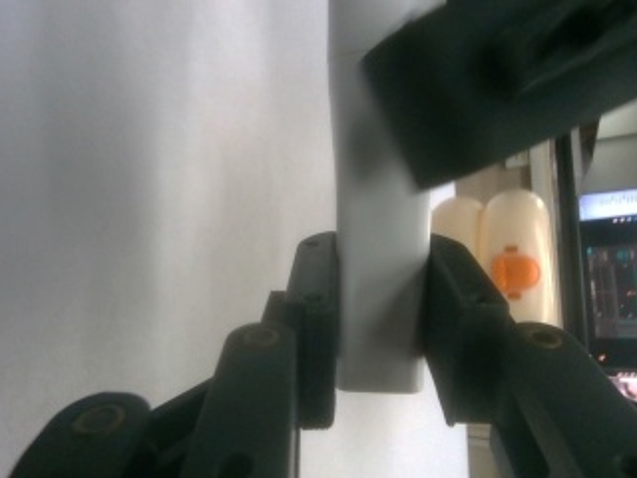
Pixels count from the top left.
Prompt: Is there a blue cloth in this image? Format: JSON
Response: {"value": false}

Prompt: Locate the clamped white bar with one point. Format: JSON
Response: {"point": [377, 299]}

